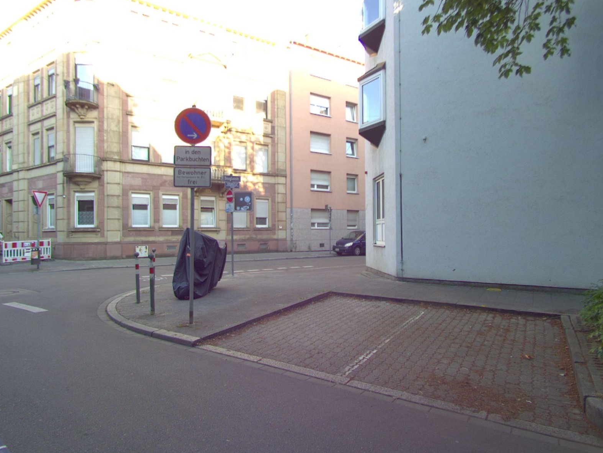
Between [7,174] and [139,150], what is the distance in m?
9.63

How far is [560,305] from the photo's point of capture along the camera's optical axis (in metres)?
7.32

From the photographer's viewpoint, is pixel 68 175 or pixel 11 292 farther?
pixel 68 175

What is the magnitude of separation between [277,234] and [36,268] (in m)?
14.0

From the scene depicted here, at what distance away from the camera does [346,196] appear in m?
29.5

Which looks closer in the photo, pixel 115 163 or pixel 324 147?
pixel 115 163

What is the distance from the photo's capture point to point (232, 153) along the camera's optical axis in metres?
23.8

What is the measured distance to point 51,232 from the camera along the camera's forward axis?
1972 centimetres

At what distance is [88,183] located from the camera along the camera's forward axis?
18700mm

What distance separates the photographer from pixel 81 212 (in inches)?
877

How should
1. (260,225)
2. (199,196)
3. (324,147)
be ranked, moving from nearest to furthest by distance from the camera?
1. (199,196)
2. (260,225)
3. (324,147)

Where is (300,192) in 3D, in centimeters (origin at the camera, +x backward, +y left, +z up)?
(-2682, 7, 229)

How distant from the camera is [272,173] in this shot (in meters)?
25.6

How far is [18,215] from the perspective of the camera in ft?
70.8

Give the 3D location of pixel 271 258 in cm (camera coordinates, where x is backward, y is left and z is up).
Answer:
(-2282, 181, -186)

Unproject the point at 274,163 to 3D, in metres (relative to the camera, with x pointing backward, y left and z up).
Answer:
(-25.66, 1.83, 4.14)

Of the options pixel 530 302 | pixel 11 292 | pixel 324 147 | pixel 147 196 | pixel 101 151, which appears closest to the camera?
pixel 530 302

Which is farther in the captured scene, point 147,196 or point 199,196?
point 199,196

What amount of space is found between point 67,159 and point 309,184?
15280mm

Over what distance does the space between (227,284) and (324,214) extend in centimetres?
1837

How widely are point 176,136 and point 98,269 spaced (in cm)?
1357

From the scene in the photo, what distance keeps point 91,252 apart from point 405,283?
15958 millimetres

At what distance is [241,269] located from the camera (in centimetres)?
1620
